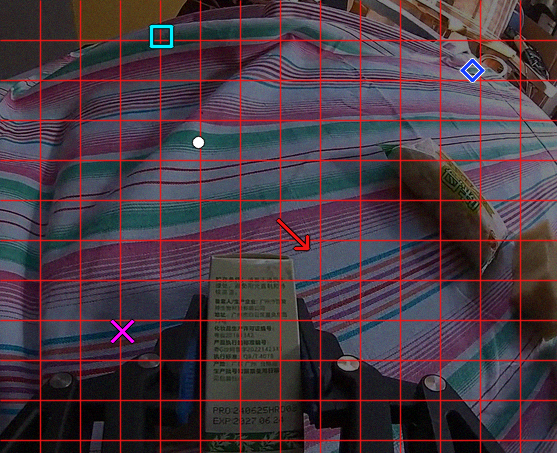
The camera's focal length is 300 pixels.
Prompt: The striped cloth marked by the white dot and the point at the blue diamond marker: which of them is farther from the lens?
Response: the point at the blue diamond marker

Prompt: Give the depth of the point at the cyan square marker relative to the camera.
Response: 0.194 meters

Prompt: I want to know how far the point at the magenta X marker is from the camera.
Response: 0.106 meters

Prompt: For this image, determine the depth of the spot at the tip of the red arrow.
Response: 0.148 meters

